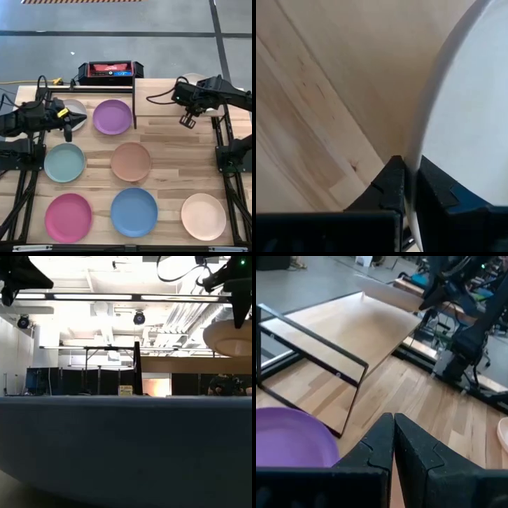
Question: by how far is the purple plate near (261,452) above or below the gripper axis in the wrist cam image
Answer: Move 16.8 cm down.

Question: In the approach direction, what's the distance between the fingertips and the purple plate near (261,452)?
Answer: 20.1 cm from the fingertips.

Question: Estimate the camera's range to the shelf board near (352,326).
Answer: Looks like 47.2 cm.

Question: Before grasping the shelf board near (352,326), does the gripper need to go left? Return a boolean.
Answer: True

Question: Exercise: find the lateral displacement from the fingertips to the purple plate near (261,452).
Answer: From here, 19.1 cm to the left.

